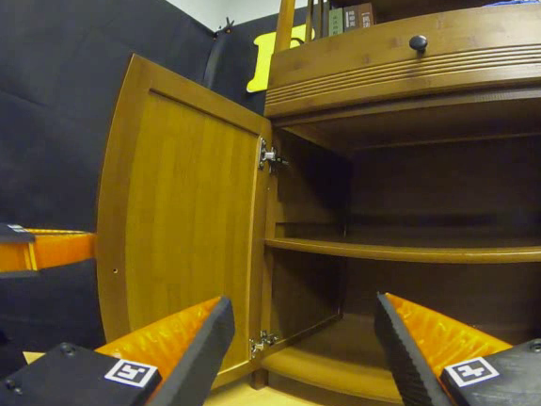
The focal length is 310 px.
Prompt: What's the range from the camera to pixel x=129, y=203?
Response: 11.9 inches.

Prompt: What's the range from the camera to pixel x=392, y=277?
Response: 27.6 inches.

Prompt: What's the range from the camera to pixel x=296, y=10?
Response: 38.7 inches.

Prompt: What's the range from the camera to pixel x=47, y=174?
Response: 26.6 inches.

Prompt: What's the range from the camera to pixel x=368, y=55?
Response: 15.1 inches.

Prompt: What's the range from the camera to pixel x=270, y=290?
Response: 20.5 inches.

